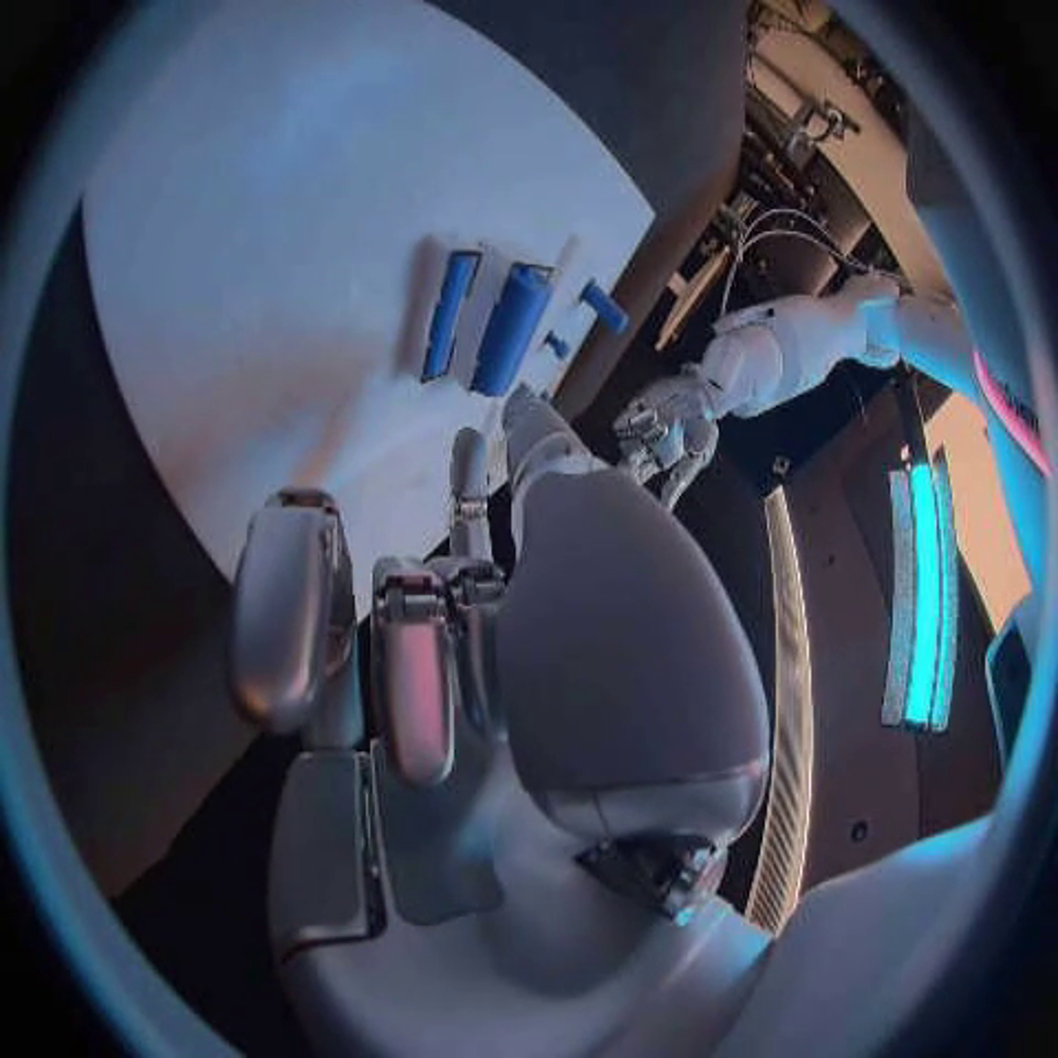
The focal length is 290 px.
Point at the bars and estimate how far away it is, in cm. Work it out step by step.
Pixel: (512, 329)
Opposite edges: (484, 392), (537, 267)
Size in pixels = √((537 − 484)² + (392 − 267)²) = 136 px
Physical size ≈ 6.5 cm
Depth = focal length × physical size / size in pixels = 290 × 6.5 / 136 = 13.9 cm
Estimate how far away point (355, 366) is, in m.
0.112
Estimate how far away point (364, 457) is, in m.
0.156
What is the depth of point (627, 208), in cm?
18.4
